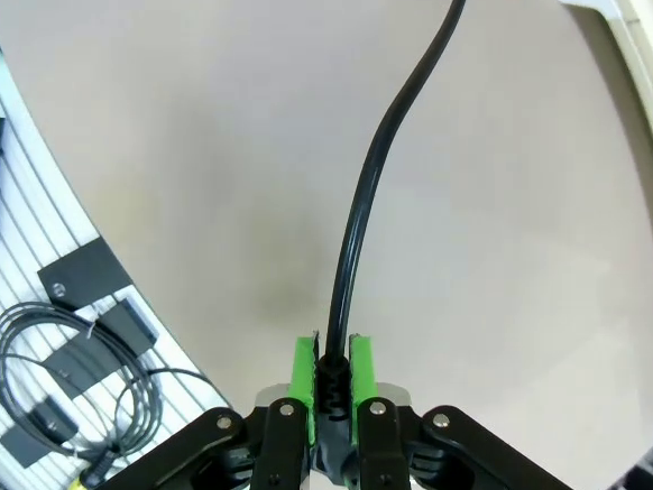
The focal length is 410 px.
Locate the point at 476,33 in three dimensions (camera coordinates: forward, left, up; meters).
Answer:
(0.249, -0.106, 0.151)

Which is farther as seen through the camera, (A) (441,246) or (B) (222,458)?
(A) (441,246)

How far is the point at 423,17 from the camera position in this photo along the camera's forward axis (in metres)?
0.24

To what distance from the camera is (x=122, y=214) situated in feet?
0.80

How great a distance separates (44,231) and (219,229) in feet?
0.88

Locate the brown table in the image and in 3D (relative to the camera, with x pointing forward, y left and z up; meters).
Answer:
(168, 142), at (0.239, 0.099, 0.065)

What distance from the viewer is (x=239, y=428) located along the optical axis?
9.6 cm

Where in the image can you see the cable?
(368,200)

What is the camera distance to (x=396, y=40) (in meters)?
0.24

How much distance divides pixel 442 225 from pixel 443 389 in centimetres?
13.2

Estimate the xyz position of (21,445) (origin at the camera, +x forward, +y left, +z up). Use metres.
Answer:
(0.401, 0.425, -0.277)

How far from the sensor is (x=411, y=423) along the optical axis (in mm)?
102

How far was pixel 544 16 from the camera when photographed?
0.25m

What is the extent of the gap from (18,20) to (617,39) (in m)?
0.45

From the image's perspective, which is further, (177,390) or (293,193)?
(177,390)

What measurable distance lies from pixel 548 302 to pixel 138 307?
1.307 ft

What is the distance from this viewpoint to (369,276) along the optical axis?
0.899 feet

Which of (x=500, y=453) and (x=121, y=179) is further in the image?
(x=121, y=179)

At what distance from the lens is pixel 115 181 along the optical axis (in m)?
0.24
